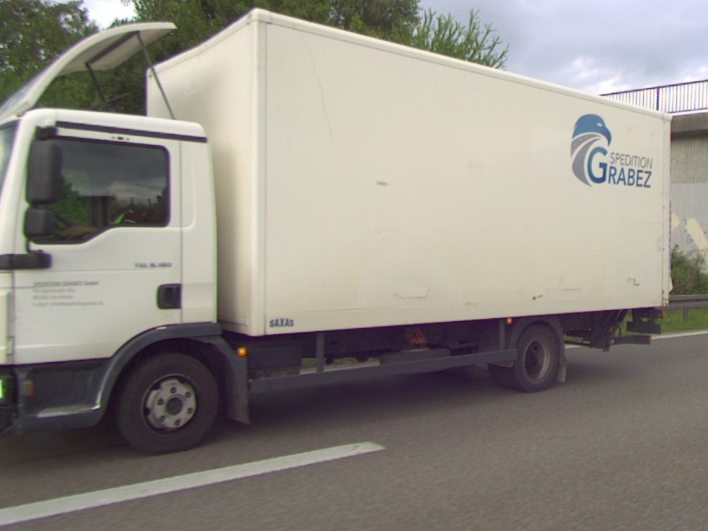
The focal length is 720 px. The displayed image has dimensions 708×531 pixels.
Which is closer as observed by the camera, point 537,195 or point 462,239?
point 462,239

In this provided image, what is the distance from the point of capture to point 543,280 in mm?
7788

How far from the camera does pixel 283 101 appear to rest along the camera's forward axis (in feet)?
20.9

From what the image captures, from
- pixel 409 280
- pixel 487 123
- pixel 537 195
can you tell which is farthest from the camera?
pixel 537 195

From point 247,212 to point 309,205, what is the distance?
0.52 metres

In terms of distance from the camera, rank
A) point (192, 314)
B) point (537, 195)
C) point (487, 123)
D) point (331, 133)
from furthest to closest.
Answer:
1. point (537, 195)
2. point (487, 123)
3. point (331, 133)
4. point (192, 314)

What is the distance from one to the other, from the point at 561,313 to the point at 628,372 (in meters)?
1.78

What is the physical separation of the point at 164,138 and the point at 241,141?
23.8 inches

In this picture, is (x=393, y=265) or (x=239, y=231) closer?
(x=239, y=231)

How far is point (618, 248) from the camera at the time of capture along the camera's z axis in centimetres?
858

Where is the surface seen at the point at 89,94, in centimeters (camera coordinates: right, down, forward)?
(-231, -145, 669)

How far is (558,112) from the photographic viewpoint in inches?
310

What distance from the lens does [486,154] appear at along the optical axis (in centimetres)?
727

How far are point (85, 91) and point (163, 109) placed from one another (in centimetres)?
117

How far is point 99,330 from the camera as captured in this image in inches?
213

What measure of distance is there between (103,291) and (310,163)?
6.20ft

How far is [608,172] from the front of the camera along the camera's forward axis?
8.47 meters

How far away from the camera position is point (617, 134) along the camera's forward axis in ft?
27.8

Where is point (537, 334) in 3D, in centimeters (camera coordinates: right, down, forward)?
(208, 75, 795)

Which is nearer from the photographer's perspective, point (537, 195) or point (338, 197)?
point (338, 197)

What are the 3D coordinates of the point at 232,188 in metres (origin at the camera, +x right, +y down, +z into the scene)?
(-0.96, -0.60, 5.95)

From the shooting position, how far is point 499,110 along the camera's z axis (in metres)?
7.36

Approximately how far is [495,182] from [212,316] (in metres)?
3.22
